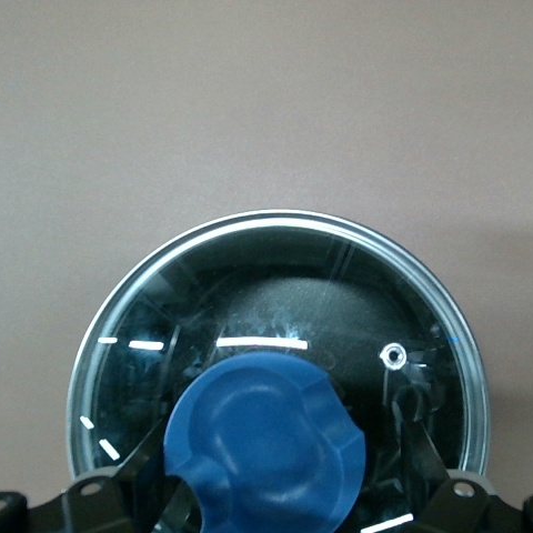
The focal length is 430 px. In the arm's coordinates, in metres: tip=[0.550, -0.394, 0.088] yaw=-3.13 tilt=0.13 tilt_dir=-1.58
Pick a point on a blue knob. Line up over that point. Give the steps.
Blue knob: at (268, 439)
Spot straight below the gripper: (292, 434)
Offset right in the picture ≈ -0.006 m
Offset up in the picture ≈ 0.009 m
Picture right, in the arm's axes = (cos(yaw), sin(yaw)) = (cos(-3.13), sin(-3.13)) = (-1.000, -0.012)
Picture up, in the arm's axes = (-sin(yaw), cos(yaw)) = (0.012, -1.000)
Move = offset right · picture right + offset up · picture up = -0.006 · (-1.000, -0.012) + 0.009 · (0.012, -1.000) = (0.006, -0.009) m
New position = tip + move = (0.550, -0.394) + (0.006, -0.009) = (0.556, -0.403) m
Length of the move = √(0.006² + (-0.009)²) = 0.011 m
Lined up before the move (within 0.02 m)? 0.011 < 0.02, so yes
